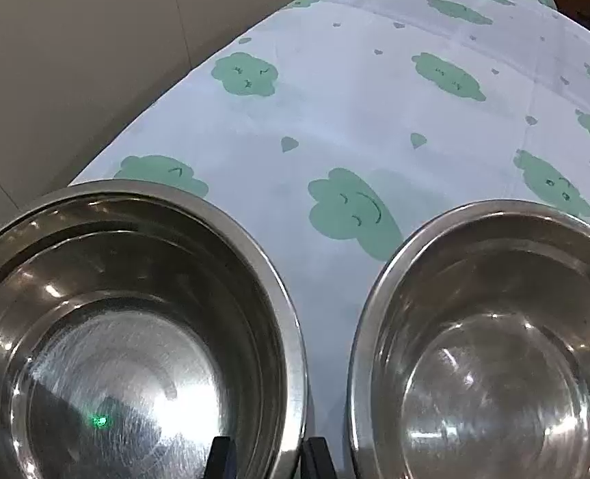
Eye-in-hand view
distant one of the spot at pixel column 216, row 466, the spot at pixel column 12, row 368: spot at pixel column 12, row 368
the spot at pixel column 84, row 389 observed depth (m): 0.17
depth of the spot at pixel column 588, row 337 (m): 0.17
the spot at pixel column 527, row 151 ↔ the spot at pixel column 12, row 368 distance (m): 0.35
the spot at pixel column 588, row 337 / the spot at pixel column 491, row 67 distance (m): 0.26
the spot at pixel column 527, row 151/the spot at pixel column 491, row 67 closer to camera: spot at pixel column 527, row 151
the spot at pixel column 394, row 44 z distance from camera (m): 0.34
